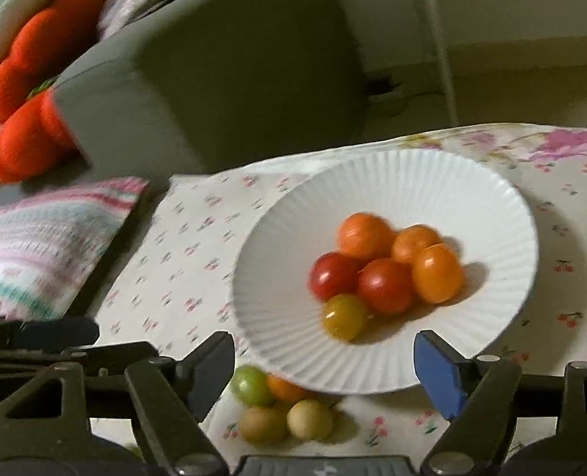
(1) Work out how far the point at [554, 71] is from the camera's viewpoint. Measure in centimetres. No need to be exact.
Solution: 103 cm
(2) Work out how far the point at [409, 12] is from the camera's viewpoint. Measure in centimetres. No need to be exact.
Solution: 104 cm
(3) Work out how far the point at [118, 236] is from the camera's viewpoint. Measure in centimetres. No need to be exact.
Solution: 49 cm
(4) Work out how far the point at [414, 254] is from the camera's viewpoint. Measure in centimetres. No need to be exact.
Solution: 27 cm
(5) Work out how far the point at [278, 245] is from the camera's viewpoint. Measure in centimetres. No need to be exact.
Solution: 34 cm
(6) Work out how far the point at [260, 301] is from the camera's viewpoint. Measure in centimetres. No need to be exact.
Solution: 30 cm
